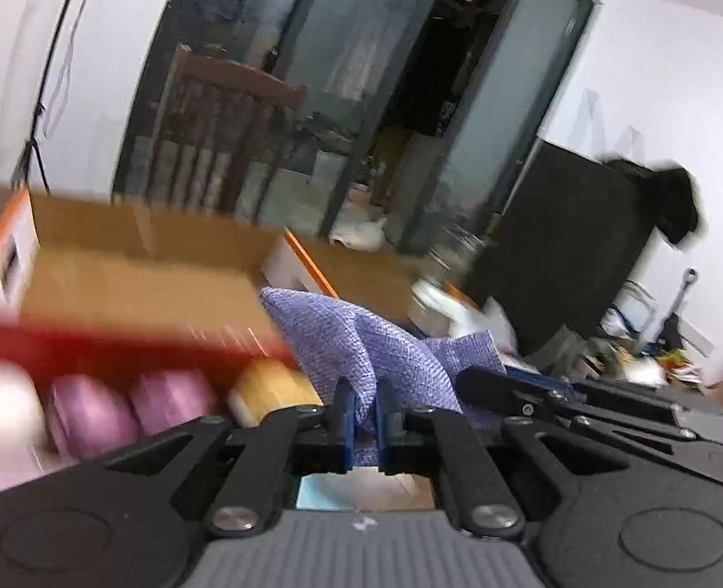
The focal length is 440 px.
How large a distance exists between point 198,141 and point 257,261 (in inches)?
33.37

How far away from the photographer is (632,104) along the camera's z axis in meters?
2.396

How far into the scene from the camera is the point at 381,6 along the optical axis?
1880mm

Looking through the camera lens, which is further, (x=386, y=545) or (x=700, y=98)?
(x=700, y=98)

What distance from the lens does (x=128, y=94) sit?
1531 mm

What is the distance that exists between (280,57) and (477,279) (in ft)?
5.162

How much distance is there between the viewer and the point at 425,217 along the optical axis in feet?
8.952

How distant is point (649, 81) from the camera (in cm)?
228.3

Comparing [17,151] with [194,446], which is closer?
[194,446]

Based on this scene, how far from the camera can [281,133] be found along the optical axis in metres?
1.242

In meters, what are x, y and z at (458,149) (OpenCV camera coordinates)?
(0.582, -0.867, 2.531)

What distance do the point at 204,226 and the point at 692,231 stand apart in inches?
26.42

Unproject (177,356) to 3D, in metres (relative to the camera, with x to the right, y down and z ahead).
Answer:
(-0.130, 0.045, 0.293)

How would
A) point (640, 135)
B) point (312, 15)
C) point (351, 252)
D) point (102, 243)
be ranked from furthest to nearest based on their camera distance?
point (640, 135)
point (312, 15)
point (351, 252)
point (102, 243)

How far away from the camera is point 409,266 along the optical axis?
83.0 centimetres

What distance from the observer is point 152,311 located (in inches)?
15.77

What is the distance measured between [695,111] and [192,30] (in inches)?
112.80

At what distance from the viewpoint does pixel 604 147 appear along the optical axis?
2566 millimetres

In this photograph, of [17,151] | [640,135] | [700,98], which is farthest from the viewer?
[640,135]

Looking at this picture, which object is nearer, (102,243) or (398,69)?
(102,243)

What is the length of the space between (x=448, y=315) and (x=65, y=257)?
46.3cm

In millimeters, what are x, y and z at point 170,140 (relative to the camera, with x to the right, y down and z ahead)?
(-550, -438, 1138)

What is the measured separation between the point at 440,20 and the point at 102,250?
2819 mm
